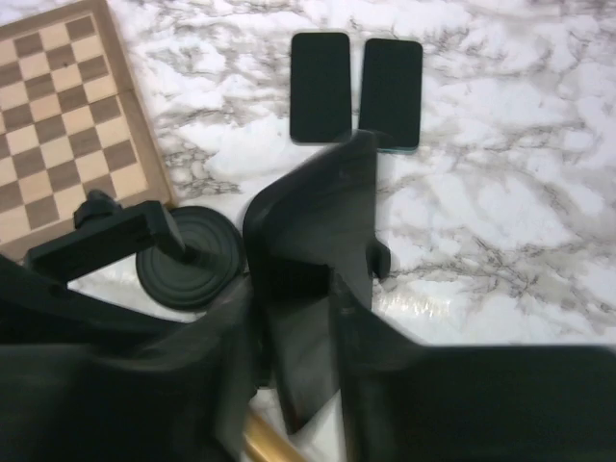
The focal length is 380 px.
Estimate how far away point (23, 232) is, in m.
0.38
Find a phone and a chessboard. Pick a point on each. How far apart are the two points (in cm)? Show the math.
Phone: pixel (320, 115), depth ≈ 43.3 cm
Chessboard: pixel (75, 134), depth ≈ 40.5 cm
Offset across the image ≈ 26.7 cm
Depth offset = 43.3 - 40.5 = 2.8 cm
Distance = √(offset across the image² + depth offset²) = √(26.7² + 2.8²) = 26.8 cm
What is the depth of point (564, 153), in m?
0.43
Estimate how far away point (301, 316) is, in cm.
14.1
